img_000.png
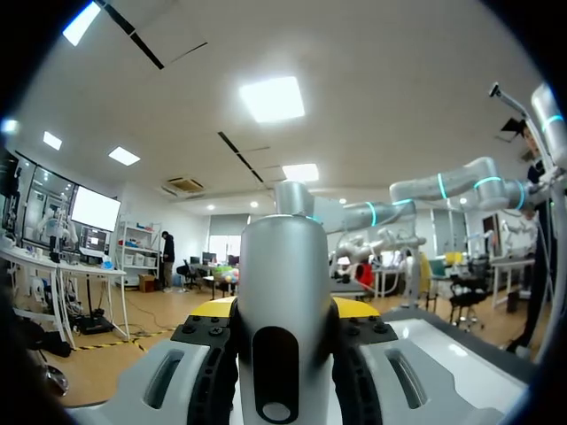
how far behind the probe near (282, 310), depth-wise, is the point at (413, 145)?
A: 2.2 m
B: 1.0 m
A
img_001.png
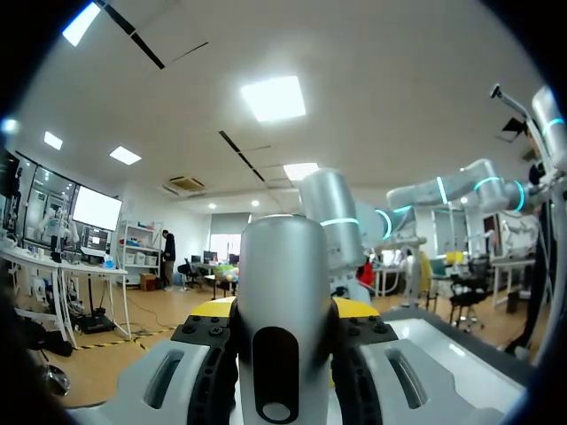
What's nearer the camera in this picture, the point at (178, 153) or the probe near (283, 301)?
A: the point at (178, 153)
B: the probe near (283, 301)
B
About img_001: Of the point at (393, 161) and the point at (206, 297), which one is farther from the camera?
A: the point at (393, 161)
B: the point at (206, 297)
B
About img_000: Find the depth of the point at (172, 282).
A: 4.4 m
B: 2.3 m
A
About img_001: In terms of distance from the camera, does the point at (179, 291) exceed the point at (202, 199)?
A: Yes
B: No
B
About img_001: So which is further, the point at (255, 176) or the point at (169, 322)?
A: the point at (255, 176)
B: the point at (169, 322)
A
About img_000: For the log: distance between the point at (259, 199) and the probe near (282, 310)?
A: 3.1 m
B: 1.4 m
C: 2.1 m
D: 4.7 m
D
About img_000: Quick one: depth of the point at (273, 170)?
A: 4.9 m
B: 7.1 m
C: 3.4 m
C
